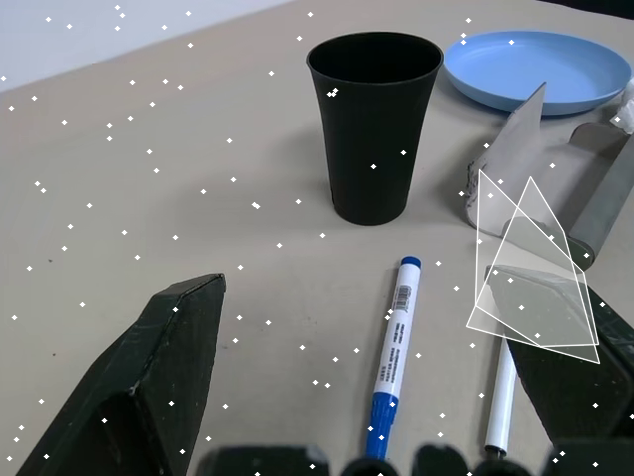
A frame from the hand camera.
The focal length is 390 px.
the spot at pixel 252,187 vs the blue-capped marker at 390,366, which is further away the spot at pixel 252,187
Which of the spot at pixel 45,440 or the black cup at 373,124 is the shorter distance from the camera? the spot at pixel 45,440
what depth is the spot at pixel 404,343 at 18.7 cm
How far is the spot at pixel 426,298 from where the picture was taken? 22.3 cm
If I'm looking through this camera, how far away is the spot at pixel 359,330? 21.2 cm
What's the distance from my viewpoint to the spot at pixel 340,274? 24.1 cm
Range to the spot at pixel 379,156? 21.8 cm
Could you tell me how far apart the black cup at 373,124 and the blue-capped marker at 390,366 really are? 12.1 cm
